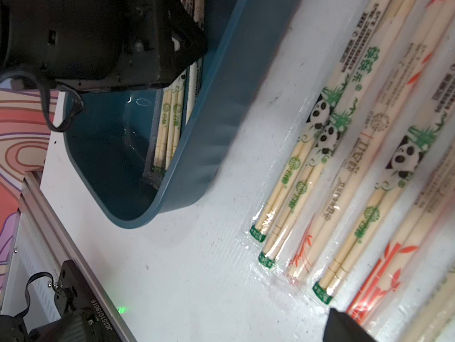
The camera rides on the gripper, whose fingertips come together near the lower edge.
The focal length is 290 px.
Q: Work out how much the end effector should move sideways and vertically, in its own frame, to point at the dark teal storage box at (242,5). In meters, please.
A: The sideways and vertical offset from the gripper's axis to the dark teal storage box at (242,5) is 0.016 m to the right and 0.088 m up.
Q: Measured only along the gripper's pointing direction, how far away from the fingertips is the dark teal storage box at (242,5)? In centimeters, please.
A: For the fingertips to be even with the dark teal storage box at (242,5), the arm must advance 10.9 cm.
